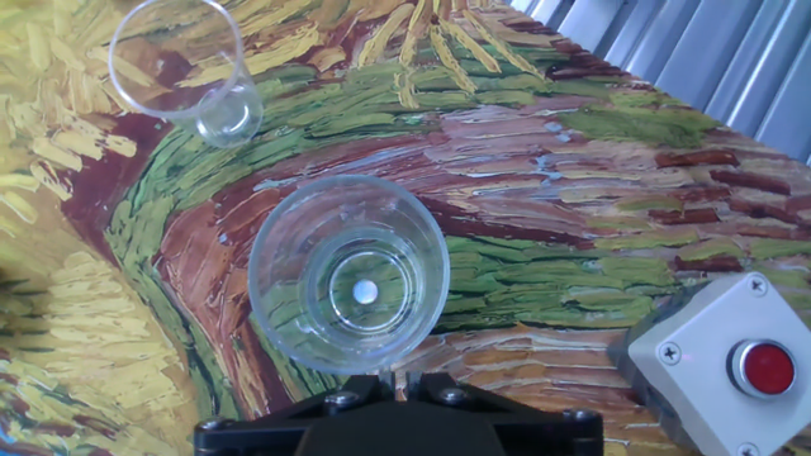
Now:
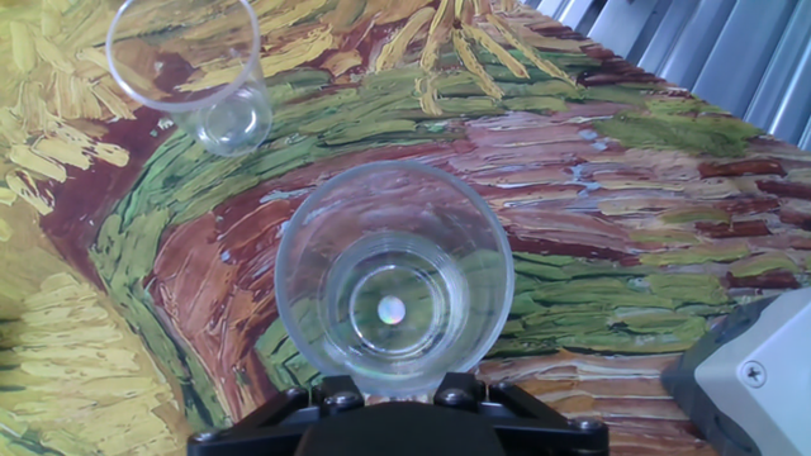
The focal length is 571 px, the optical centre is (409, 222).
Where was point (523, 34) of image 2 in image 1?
[497, 30]
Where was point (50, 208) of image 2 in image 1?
[69, 194]
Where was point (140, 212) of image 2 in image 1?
[147, 198]
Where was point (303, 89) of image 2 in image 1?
[291, 84]
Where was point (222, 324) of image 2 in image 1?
[220, 298]
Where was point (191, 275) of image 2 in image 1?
[194, 255]
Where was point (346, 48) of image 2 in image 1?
[331, 44]
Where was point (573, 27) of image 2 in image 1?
[544, 21]
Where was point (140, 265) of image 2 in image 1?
[148, 245]
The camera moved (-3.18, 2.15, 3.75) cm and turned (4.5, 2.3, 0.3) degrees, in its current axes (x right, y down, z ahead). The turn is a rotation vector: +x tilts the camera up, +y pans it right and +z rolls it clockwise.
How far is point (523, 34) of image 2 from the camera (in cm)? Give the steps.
In image 1: (497, 30)
Lens distortion: small
With the camera's turn undone = (497, 30) rotated by (-4.5, -2.3, -0.3) degrees = (471, 79)
Disparity in x = 471 - 523 = -52 px
Pixels from centre = 471 - 409 = 62 px
Depth = (focal length * move right - pixels from centre * move ahead) / disparity = (571 * (-3.18) - 62 * 3.75) / (-52) = (-1815.78 - 232.5) / (-52) = -2048.28 / (-52) = 39.4 cm
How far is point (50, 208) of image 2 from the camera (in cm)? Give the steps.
In image 1: (69, 194)
Lens distortion: small
With the camera's turn undone = (69, 194) rotated by (-4.5, -2.3, -0.3) degrees = (37, 241)
Disparity in y = 241 - 208 = 33 px
Pixels from centre = 241 - 222 = 19 px
Depth = (focal length * move down - pixels from centre * move ahead) / disparity = (571 * 2.15 - 19 * 3.75) / 33 = (1227.65 - 71.25) / 33 = 1156.4 / 33 = 35.0 cm
